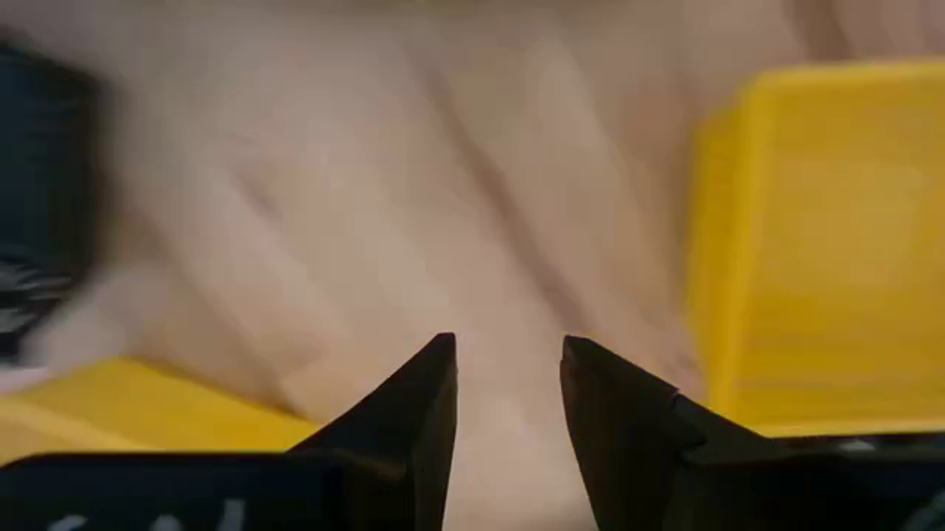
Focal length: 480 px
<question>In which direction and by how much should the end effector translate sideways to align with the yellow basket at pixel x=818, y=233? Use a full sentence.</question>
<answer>For the fingers to line up with the yellow basket at pixel x=818, y=233, the hand should shift 13.5 cm right.</answer>
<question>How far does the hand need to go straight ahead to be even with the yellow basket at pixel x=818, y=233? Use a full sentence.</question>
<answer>Depth-wise, along the approach, the yellow basket at pixel x=818, y=233 lies in front of the fingers by 9.6 cm.</answer>
